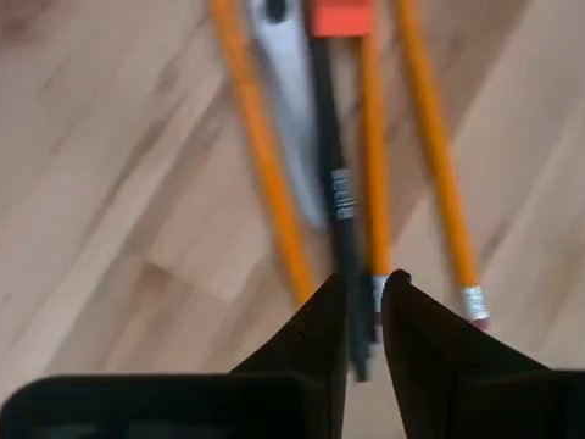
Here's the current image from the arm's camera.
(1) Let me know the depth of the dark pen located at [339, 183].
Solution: About 14.5 centimetres.
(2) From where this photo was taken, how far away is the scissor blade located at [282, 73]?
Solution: About 14.3 centimetres.
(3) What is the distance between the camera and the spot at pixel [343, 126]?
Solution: About 14.8 centimetres.
